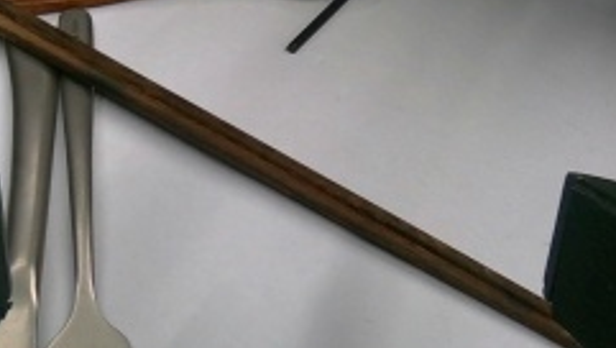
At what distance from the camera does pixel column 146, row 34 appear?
21.6 cm
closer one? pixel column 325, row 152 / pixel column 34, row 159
Pixel column 34, row 159
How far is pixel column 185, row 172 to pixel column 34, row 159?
4.7 cm
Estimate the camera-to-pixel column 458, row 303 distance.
17.3 cm
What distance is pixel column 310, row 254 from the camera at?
17.1 cm
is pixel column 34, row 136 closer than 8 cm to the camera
No
